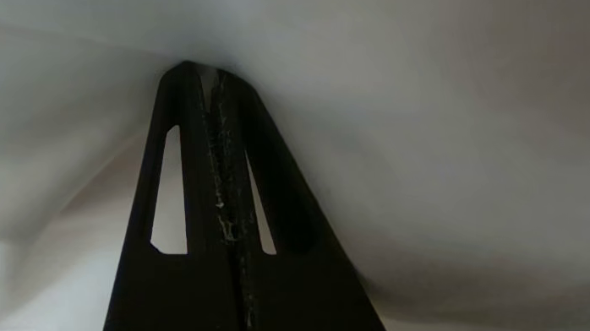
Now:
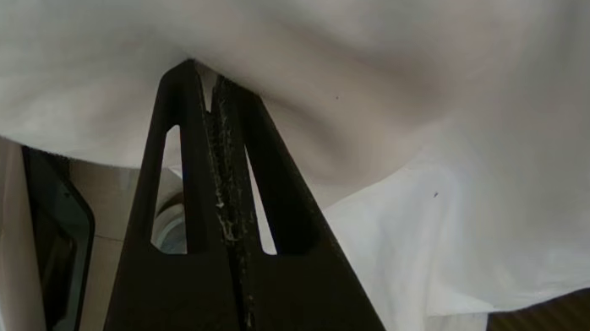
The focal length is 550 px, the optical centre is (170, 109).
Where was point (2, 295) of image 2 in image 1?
out of view
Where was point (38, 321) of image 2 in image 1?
out of view
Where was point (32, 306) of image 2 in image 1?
out of view
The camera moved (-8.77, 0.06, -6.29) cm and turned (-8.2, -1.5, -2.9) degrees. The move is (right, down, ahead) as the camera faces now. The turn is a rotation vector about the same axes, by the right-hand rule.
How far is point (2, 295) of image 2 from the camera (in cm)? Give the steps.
In image 1: out of view, so can't triangulate
Estimated depth ≈ 48.8 cm
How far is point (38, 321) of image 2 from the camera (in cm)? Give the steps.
In image 1: out of view, so can't triangulate
Estimated depth ≈ 51.8 cm
